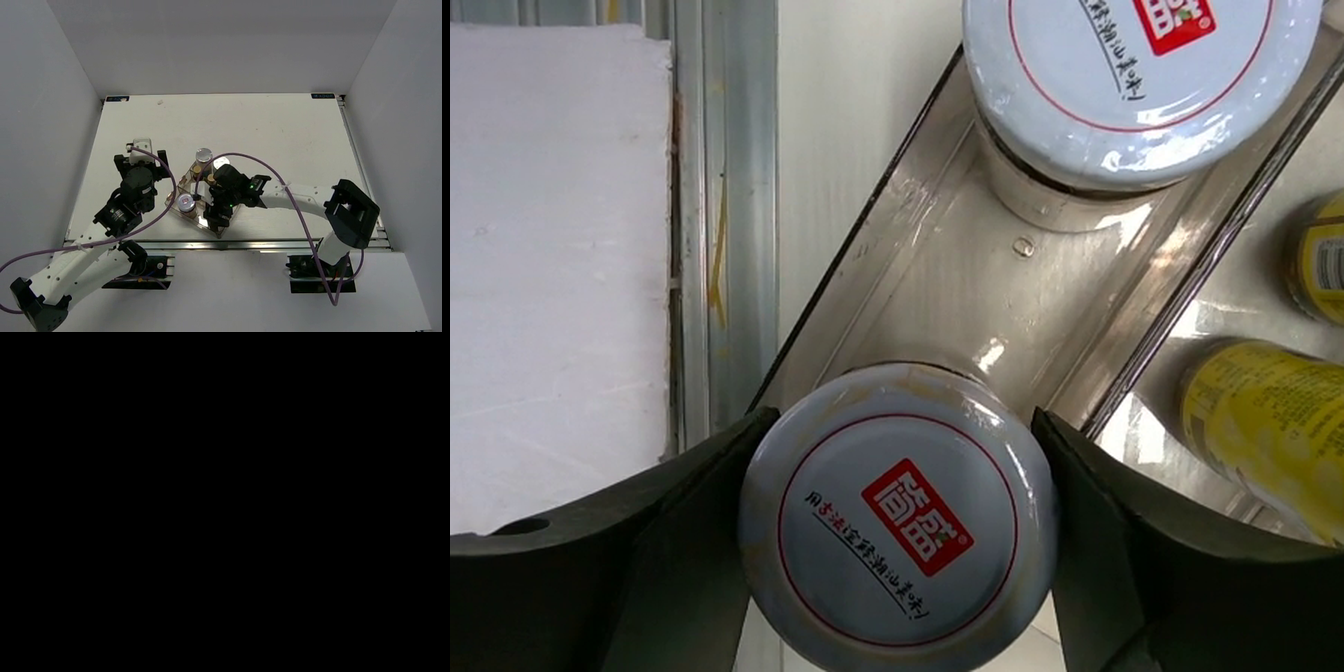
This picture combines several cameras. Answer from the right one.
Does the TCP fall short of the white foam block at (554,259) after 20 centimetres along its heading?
No
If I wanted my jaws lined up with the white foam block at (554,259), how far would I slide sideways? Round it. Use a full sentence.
The lateral move that lines the hand up with the white foam block at (554,259) is 13 centimetres to the left.
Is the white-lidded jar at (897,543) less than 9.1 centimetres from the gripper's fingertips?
Yes
